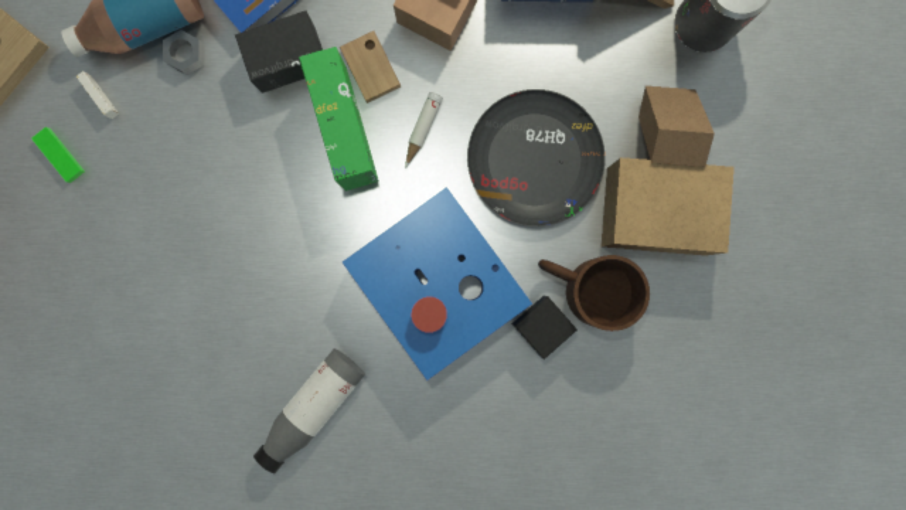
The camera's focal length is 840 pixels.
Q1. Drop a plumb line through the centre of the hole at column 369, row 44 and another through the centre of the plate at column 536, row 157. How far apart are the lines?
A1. 8 inches

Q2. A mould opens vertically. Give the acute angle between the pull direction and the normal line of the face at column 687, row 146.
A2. 38 deg

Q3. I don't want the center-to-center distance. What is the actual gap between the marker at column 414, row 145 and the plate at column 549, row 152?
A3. 2 inches

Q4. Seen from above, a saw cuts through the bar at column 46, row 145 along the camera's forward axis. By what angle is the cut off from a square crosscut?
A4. 51 deg

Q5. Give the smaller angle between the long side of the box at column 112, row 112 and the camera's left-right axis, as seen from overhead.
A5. 54 deg

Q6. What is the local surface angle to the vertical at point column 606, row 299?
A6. 90 deg

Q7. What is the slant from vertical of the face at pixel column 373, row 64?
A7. 90 deg

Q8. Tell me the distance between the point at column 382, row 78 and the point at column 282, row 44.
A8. 4 inches

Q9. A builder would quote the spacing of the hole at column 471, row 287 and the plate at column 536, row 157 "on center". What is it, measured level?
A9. 6 inches

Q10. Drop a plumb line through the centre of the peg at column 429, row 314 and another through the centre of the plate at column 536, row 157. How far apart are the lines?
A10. 8 inches

